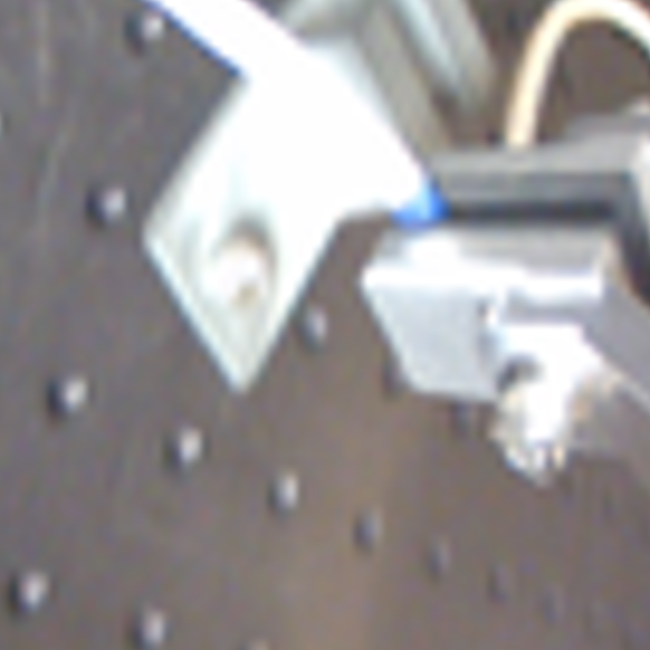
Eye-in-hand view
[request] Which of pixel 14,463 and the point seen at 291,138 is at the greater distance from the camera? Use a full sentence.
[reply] Out of pixel 14,463 and the point seen at 291,138, the one further from the camera is the point seen at 291,138.
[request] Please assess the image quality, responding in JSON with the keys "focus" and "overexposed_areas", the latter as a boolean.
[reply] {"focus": "blurry", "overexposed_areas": true}
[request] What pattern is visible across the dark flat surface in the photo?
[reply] Regularly spaced small dots
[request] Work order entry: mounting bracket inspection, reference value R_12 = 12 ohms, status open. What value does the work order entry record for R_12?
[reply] The work order entry records a value of 12 ohms for R_12.
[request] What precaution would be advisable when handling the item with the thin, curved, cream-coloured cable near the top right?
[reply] Avoid pulling or sharply bending the cable, as this could damage it.
